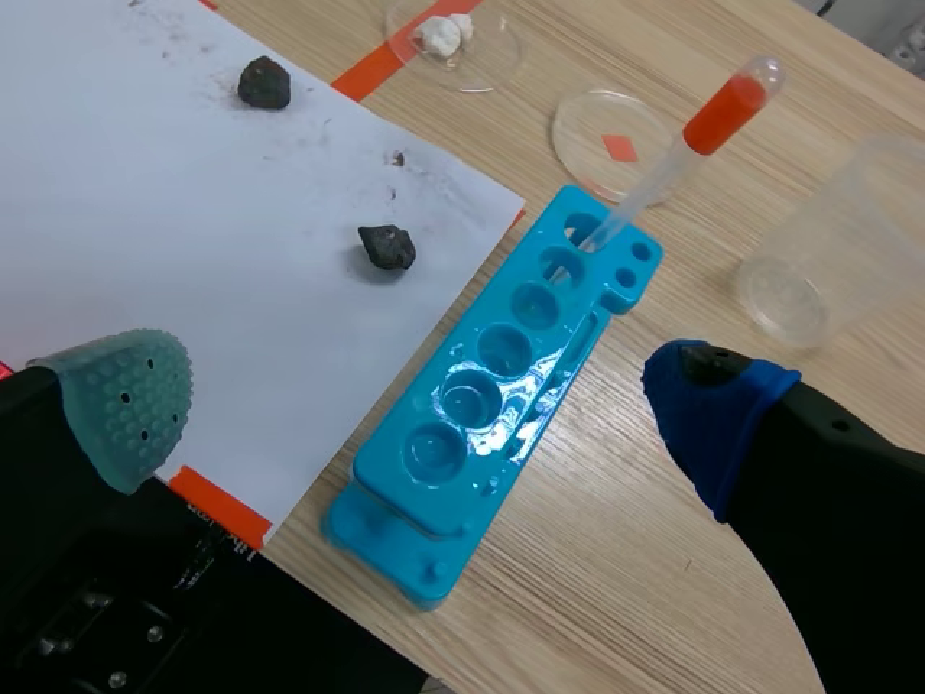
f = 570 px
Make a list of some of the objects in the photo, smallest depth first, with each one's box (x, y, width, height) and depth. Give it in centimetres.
1. plastic pipette: [580, 56, 205, 196]; 14.6 cm
2. blue plastic tube rack: [322, 187, 340, 422]; 17.1 cm
3. clear plastic cup: [737, 136, 188, 211]; 25.8 cm
4. black rock: [358, 224, 58, 46]; 26.7 cm
5. white paper sheet: [0, 0, 523, 525]; 27.3 cm
6. black rock: [237, 56, 54, 54]; 29.3 cm
7. white chunk: [413, 16, 49, 43]; 34.4 cm
8. white chunk: [449, 13, 25, 32]; 35.4 cm
9. clear petri dish: [552, 90, 120, 112]; 35.6 cm
10. clear petri dish: [386, 0, 137, 93]; 36.7 cm

